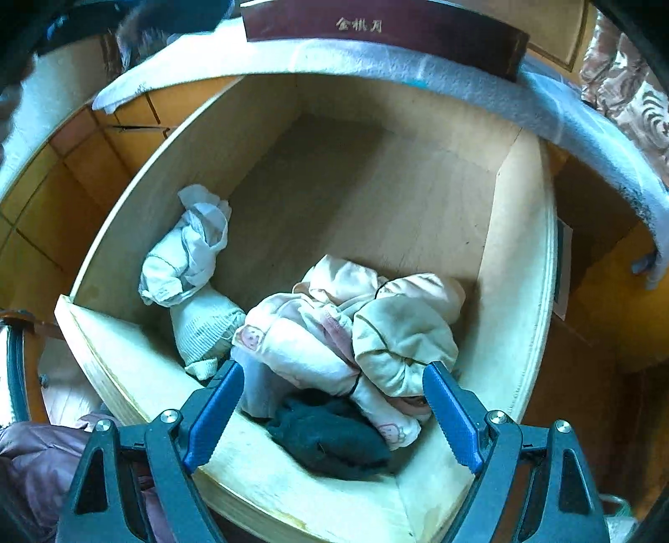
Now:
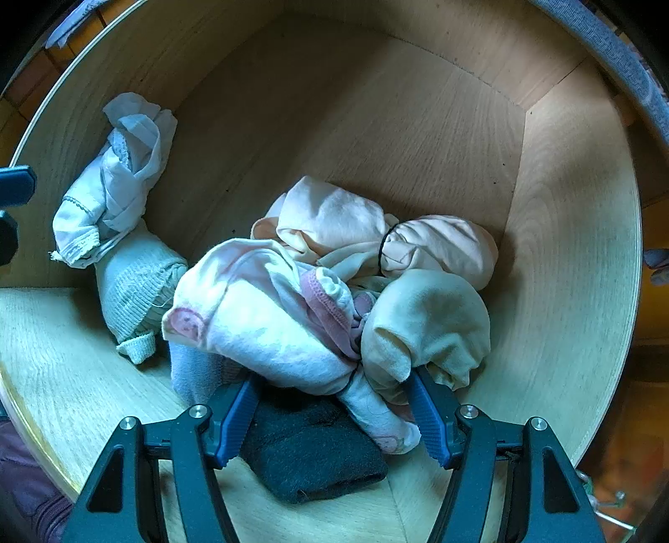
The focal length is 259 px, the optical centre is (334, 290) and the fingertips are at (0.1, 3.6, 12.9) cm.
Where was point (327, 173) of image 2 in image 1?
[341, 251]
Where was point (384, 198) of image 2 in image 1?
[381, 267]
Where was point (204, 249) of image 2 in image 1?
[260, 300]
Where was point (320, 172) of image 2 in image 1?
[336, 251]
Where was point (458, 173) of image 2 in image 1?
[437, 239]
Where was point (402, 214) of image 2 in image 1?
[392, 276]
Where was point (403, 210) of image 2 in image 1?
[394, 274]
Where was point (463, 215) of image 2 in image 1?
[440, 272]
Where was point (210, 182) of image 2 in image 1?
[262, 256]
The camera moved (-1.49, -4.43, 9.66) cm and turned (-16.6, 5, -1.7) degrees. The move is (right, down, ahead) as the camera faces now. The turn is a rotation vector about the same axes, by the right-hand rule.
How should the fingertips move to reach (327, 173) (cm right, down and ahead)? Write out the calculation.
Match in image 1: (341, 251)
Lens distortion: small
Corrected for the turn = (341, 251) rotated by (16.6, -5, 1.7) degrees = (320, 168)
Parallax in x = 320 − 327 = -7 px, too small to triangulate
Depth ≈ 17.4 cm
Right of the camera ≈ -0.5 cm
Down from the camera ≈ -8.6 cm
Offset = (right, down, depth) − fingertips = (-0.5, -8.6, 17.4) − (0.1, 3.6, 12.9) = (-0.6, -12.2, 4.5) cm
Would the fingertips close on that exact spot? no
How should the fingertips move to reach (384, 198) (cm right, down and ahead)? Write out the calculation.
Match in image 1: (381, 267)
Lens distortion: too large to triangulate
Depth ≈ 17.8 cm
Right of the camera ≈ 3.6 cm
Down from the camera ≈ -6.8 cm
Offset = (right, down, depth) − fingertips = (3.6, -6.8, 17.8) − (0.1, 3.6, 12.9) = (3.5, -10.4, 4.9) cm
Would the fingertips close on that exact spot? no
